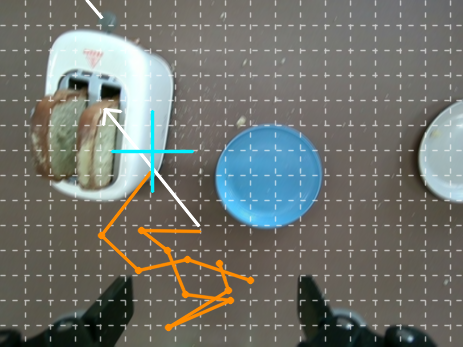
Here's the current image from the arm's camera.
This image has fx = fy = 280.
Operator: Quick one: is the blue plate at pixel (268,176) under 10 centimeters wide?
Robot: No.
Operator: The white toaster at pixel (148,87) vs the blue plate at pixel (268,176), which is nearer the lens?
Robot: white toaster
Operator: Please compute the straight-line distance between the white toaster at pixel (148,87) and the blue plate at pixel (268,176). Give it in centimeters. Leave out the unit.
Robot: 27.3
